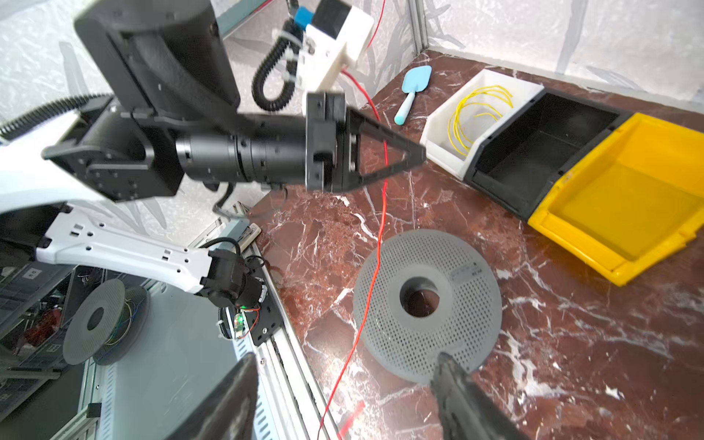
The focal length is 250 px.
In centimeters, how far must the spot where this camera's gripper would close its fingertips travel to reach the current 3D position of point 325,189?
13.4

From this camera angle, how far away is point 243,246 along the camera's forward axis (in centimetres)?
63.7

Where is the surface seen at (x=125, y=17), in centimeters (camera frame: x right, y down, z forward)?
(-11.8, -10.4, 13.5)

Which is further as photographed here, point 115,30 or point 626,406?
point 626,406

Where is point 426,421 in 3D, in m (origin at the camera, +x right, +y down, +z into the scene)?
(0.114, 0.253, 0.336)

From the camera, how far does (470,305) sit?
0.320 m

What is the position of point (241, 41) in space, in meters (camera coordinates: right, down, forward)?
(-0.230, -0.382, 0.559)

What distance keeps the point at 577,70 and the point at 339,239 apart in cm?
58.3

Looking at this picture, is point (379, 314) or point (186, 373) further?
point (186, 373)

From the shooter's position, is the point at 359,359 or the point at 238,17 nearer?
the point at 359,359

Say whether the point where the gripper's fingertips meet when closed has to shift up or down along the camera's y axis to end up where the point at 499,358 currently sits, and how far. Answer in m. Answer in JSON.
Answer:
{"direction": "down", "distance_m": 0.123}

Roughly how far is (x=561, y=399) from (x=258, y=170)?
417mm

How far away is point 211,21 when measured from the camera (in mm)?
147

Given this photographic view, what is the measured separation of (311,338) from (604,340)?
1.362 feet

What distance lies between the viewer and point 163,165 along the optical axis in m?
0.196

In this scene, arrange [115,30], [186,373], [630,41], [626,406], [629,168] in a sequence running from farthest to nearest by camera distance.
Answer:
[186,373] > [630,41] > [629,168] > [626,406] > [115,30]

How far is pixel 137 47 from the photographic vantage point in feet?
0.433

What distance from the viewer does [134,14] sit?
0.137 meters

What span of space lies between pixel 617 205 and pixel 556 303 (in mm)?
167

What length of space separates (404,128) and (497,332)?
0.469 meters

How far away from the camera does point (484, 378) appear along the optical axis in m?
0.332

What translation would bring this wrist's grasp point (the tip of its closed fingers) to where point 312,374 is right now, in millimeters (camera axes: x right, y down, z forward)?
(-51, 198, 334)

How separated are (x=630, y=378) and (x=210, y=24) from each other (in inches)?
19.98

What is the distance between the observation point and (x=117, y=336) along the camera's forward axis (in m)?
0.669

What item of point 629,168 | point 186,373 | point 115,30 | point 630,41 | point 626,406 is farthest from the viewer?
point 186,373

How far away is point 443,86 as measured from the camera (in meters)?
0.630

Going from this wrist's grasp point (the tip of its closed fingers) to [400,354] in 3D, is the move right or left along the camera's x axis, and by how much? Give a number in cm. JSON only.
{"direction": "right", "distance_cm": 7.7}
